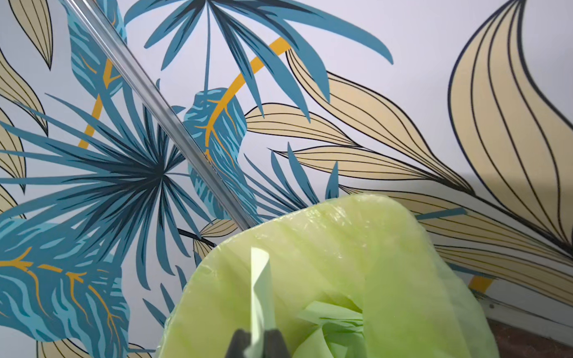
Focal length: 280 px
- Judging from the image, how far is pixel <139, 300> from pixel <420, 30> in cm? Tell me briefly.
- I get 67.1cm.
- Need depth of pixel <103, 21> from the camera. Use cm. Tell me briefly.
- I'd estimate 49.9cm.
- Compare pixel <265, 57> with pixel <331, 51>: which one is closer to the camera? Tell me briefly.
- I'd say pixel <331, 51>.
